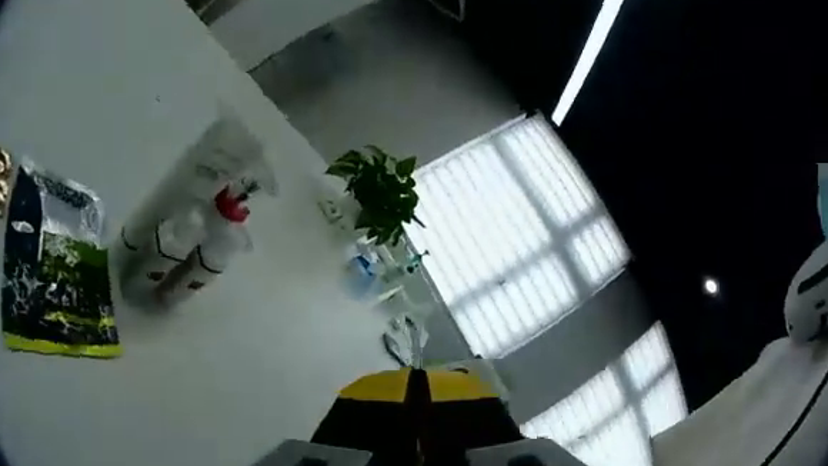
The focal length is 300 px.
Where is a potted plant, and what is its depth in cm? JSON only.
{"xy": [379, 180], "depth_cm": 102.3}
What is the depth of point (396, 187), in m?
1.08
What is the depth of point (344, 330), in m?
0.66
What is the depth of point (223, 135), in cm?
16.7
